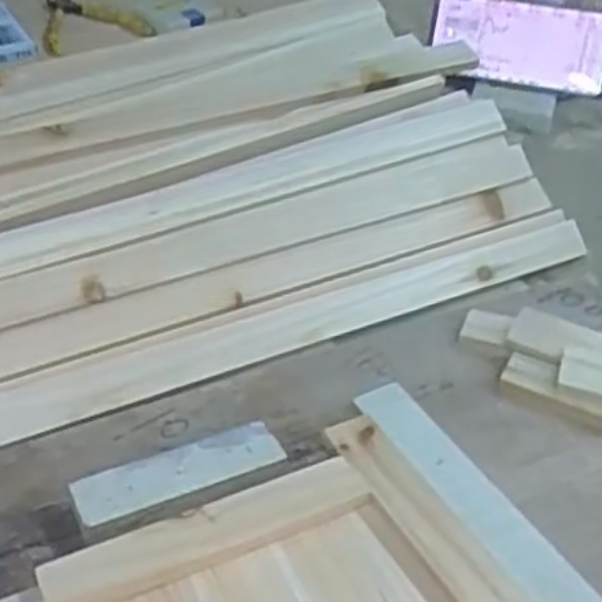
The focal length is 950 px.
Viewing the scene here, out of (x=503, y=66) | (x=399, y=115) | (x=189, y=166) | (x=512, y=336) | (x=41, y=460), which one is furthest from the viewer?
(x=503, y=66)

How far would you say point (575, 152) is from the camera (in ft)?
2.685

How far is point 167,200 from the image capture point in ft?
1.950

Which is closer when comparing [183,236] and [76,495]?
[76,495]

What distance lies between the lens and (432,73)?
2.360 feet

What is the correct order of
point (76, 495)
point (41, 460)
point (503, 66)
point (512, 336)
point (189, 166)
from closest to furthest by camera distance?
point (76, 495)
point (41, 460)
point (512, 336)
point (189, 166)
point (503, 66)

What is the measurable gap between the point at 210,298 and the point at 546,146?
392mm

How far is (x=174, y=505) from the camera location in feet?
1.485

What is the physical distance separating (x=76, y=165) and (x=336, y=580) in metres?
0.324

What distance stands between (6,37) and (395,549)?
76.7 centimetres

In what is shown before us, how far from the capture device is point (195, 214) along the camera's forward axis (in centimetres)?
59.6

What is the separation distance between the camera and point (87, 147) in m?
0.619

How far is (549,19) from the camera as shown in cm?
82.7

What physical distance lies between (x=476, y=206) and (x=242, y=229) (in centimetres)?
17.3

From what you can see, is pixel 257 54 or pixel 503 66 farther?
pixel 503 66

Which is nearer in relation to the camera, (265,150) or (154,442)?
(154,442)

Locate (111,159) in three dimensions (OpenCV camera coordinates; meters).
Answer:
(-0.124, -0.093, 0.615)

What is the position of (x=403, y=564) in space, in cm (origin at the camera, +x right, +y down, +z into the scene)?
(4.6, 11.9, 43.7)

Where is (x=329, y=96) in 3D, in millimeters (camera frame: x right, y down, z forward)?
(21, -149, 688)

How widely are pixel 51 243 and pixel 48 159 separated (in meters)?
0.082

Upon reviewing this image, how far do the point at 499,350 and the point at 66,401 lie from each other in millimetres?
250

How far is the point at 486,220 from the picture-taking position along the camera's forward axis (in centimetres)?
66.3

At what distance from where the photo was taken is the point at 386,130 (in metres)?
0.678
